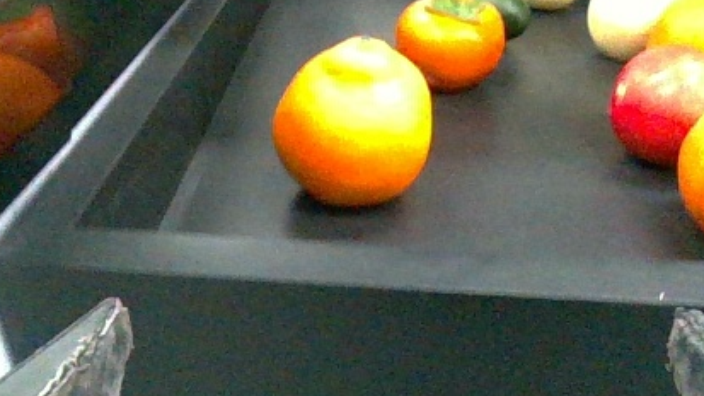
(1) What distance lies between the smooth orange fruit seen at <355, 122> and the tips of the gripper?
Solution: 25.7 centimetres
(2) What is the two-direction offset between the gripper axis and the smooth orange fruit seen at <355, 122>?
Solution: right by 0.1 centimetres; down by 7.9 centimetres
